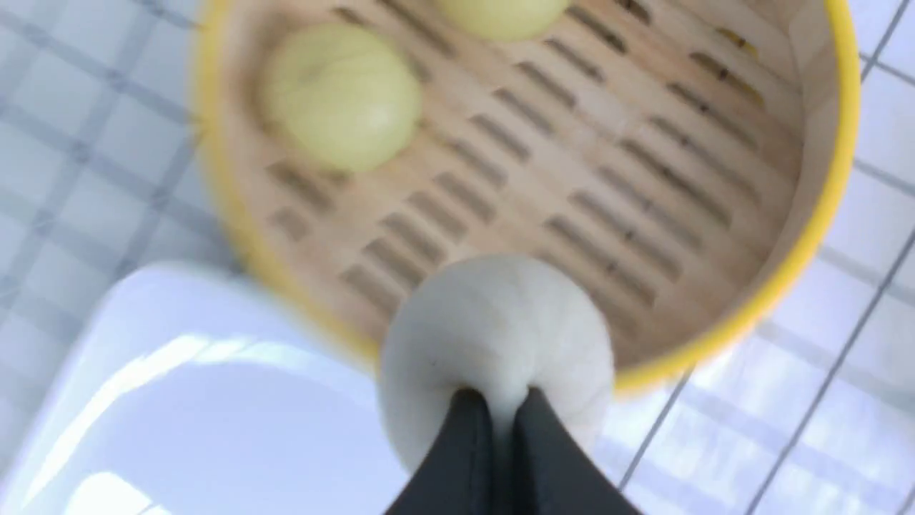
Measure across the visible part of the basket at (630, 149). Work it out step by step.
Actual size ~ 20.7 cm
Edge pixels: (214, 194), (841, 194)
Size in pixels = 841 - 214 = 627 px
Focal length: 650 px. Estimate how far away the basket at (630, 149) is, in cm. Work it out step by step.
Distance = focal length * actual size / size in pixels = 650 * 20.7 / 627 = 21.5 cm
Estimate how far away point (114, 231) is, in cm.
28.7
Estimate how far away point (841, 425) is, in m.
0.25
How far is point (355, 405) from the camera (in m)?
0.26
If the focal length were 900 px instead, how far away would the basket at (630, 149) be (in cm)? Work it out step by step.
Distance = focal length * actual size / size in pixels = 900 * 20.7 / 627 = 29.7 cm
